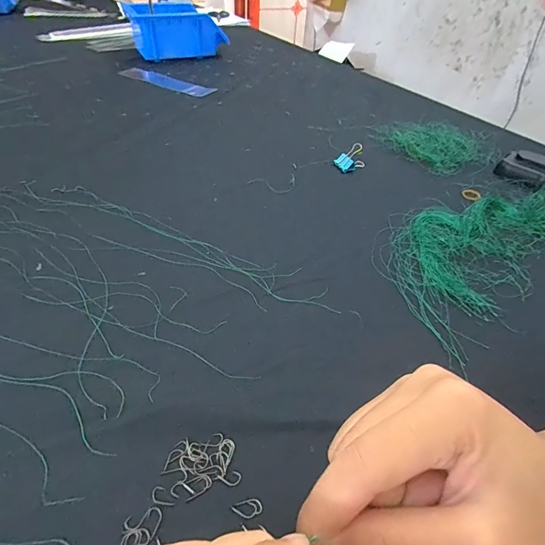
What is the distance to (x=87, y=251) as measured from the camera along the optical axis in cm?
32.7

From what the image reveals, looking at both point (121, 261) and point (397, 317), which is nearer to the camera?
point (397, 317)

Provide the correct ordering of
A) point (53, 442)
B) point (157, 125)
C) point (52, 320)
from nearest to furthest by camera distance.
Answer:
point (53, 442) → point (52, 320) → point (157, 125)

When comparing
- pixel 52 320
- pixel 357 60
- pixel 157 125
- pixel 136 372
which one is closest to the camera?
pixel 136 372

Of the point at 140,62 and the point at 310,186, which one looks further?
the point at 140,62

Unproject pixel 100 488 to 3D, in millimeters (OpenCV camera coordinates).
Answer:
(-91, 115, 195)

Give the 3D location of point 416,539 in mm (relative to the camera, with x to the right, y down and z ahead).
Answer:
(46, 86, 118)

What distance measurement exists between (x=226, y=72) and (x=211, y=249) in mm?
490

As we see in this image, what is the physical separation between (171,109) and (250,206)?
0.891 ft

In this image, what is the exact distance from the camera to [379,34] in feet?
4.57

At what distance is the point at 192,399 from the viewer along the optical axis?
0.23 meters

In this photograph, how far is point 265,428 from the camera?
0.22m

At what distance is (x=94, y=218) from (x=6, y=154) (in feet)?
0.61

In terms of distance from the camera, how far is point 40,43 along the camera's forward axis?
764 mm

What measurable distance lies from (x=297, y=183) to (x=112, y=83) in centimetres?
40.7

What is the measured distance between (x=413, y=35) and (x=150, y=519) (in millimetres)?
1539

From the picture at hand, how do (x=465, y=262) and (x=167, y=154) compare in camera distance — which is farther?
(x=167, y=154)

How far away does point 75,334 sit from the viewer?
0.26 metres

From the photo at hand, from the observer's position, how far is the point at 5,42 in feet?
2.43

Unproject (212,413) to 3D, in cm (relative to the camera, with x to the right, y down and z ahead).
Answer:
(-3.7, 8.8, 22.8)

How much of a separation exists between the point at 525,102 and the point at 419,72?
385mm

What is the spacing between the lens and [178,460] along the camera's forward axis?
20.7 centimetres

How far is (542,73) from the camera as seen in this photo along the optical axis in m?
0.96
